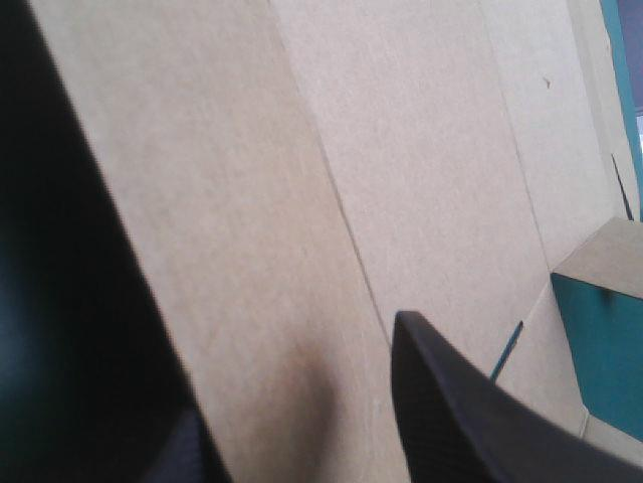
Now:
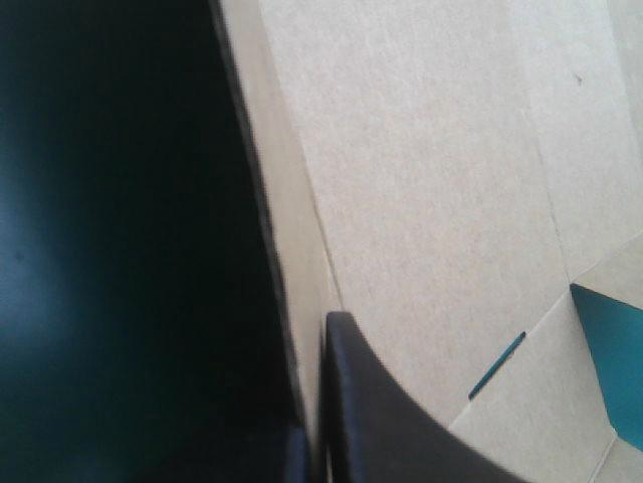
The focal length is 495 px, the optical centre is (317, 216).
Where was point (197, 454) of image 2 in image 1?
on the gripper
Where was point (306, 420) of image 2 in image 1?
on the gripper
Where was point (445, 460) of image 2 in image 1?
on the gripper
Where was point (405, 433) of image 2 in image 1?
on the gripper
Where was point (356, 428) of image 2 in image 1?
on the gripper
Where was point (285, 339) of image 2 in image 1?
on the gripper
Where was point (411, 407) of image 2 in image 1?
on the gripper
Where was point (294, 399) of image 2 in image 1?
on the gripper
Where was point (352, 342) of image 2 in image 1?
on the gripper
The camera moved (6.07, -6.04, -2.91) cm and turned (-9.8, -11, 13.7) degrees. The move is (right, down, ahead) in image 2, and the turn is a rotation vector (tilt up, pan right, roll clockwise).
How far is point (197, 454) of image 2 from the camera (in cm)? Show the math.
Same point in image 1: it moves with the camera, so can't triangulate
Depth ≈ 6.4 cm
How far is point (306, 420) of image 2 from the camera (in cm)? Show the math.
Same point in image 1: it moves with the camera, so can't triangulate
Depth ≈ 7.6 cm
